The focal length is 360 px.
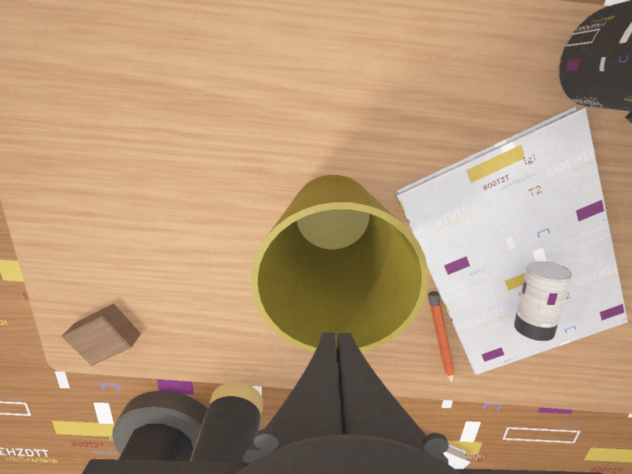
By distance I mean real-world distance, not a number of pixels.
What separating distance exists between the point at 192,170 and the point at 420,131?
15.1 cm

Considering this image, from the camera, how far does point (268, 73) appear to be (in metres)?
0.213

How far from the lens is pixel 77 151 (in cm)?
23.3

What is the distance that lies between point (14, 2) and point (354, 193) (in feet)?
0.720

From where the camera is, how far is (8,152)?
234mm

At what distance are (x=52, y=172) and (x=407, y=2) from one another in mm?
247

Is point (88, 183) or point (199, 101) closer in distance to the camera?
point (199, 101)

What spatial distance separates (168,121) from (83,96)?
52mm

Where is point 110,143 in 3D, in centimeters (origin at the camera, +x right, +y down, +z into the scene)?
(-13.4, -6.1, 23.1)

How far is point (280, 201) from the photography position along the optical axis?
0.246 m

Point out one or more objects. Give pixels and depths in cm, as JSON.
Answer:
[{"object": "battery", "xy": [541, 300], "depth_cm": 23.7}, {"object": "cup", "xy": [339, 268], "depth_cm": 23.6}, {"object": "book", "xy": [514, 228], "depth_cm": 24.2}, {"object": "pencil", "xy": [441, 333], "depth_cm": 28.1}, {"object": "block", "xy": [102, 335], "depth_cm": 27.1}]

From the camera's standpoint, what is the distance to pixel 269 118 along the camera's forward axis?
0.223m

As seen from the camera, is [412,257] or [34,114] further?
[34,114]

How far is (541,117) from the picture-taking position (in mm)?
222

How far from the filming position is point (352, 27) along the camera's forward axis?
203 millimetres

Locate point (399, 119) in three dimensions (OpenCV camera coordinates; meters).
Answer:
(0.052, -0.073, 0.223)

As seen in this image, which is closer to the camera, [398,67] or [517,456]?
[398,67]

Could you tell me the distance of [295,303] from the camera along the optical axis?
0.195m
